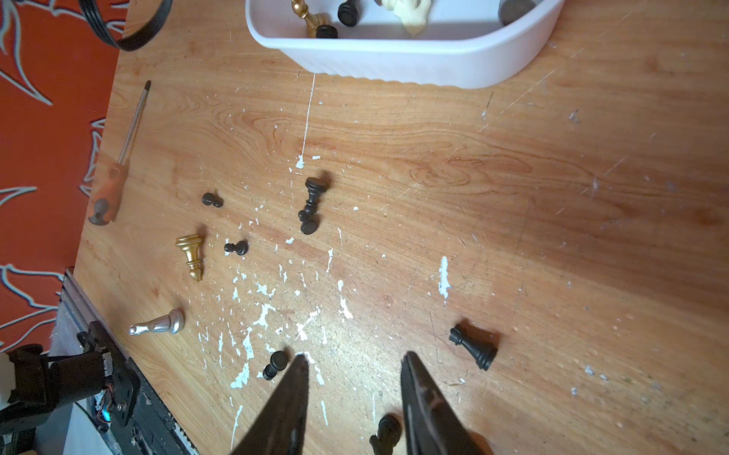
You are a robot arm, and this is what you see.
Query: closest to cam between the black pawn at pixel (274,365) and the black rook at pixel (476,349)?
Result: the black rook
Query: Relative to the camera, is the scuffed wooden counter at pixel (512,196) farther off than the spot at pixel (68,322)? (Y/N)
Result: N
Query: What's the extra depth of the spot at pixel (101,217) beyond the spot at pixel (557,327)?
Result: approximately 30.2 centimeters
Query: between the spot at pixel (205,195) and the spot at pixel (561,365) which is further from camera
Result: the spot at pixel (205,195)
Query: Can you tell how far the spot at pixel (642,218) is from the camera?
Result: approximately 14.2 centimeters
Query: Work out how far the spot at pixel (517,258) is from the camera's viewpoint.
Result: approximately 16.9 centimeters
